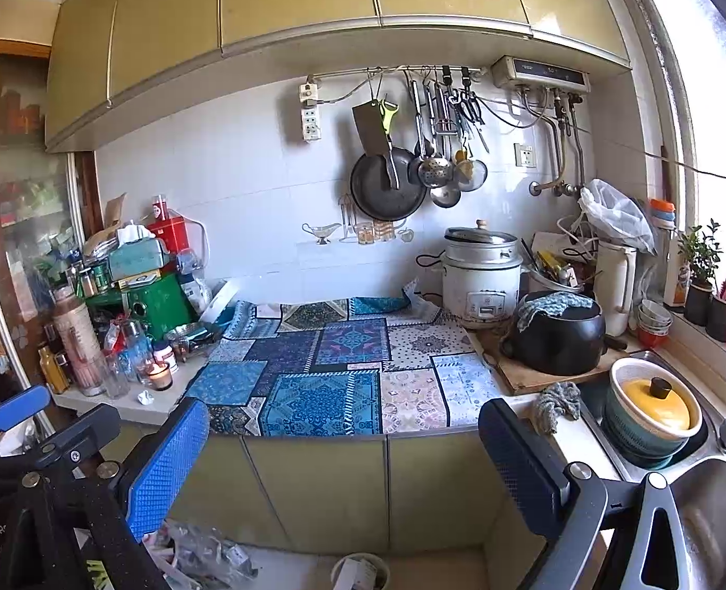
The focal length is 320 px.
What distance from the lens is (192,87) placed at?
712mm

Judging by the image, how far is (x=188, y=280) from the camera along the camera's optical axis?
35.96 inches

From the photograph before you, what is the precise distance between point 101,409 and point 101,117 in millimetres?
1068

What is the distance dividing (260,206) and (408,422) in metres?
0.812

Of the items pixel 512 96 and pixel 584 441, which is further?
pixel 512 96

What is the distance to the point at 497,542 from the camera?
2.230 ft

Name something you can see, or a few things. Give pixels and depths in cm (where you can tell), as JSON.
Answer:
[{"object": "sink", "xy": [714, 519]}, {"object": "yellow lid", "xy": [652, 400]}, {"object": "small round trash bin", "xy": [359, 575], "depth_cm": 68.2}, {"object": "crumpled white paper ball", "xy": [145, 397], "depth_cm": 63.7}]

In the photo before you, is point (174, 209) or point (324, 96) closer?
point (324, 96)

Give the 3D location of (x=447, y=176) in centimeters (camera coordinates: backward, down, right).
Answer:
(-89.9, -35.6, 25.7)

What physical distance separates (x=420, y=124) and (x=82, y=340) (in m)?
1.138

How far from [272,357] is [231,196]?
22.29 inches

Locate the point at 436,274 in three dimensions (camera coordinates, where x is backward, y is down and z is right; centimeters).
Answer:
(-106.6, -7.1, 24.8)

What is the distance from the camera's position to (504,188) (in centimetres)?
96.4

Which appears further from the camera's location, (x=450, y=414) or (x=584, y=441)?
(x=450, y=414)

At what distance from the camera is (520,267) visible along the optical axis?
83.0 cm

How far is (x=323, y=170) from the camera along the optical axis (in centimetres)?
96.3

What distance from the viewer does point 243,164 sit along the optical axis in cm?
95.5

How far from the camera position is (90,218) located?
96.9 cm
